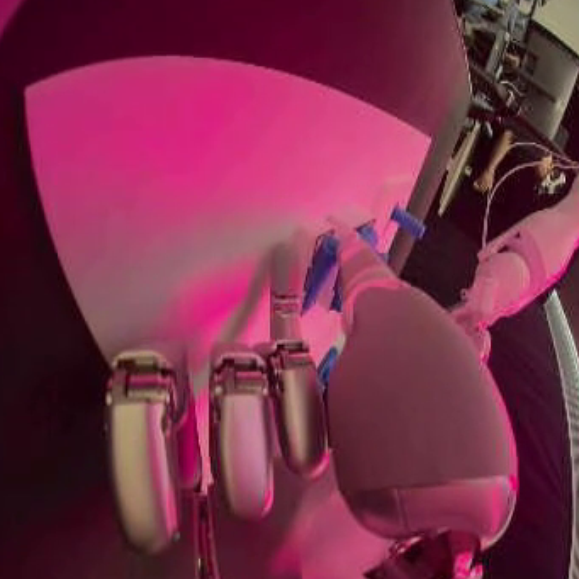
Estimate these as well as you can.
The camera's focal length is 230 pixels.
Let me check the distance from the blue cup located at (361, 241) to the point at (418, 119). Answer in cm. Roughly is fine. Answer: Can't see any blue cup
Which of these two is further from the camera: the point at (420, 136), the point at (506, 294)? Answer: The point at (506, 294)
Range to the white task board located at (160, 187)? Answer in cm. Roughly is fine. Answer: 7 cm
